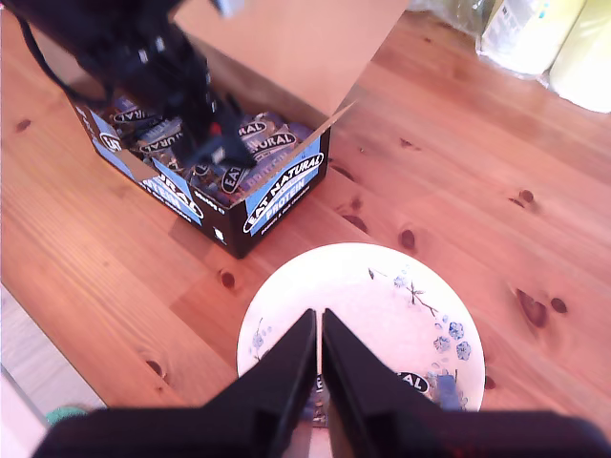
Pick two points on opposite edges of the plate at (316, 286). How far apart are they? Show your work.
Actual size ≈ 18.7 cm
Edge pixels: (252, 301), (479, 338)
Size in pixels = sqrt((479 - 252)^2 + (338 - 301)^2) = 230 px
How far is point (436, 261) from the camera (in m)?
0.430
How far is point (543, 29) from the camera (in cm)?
52.4
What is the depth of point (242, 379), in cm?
8.8
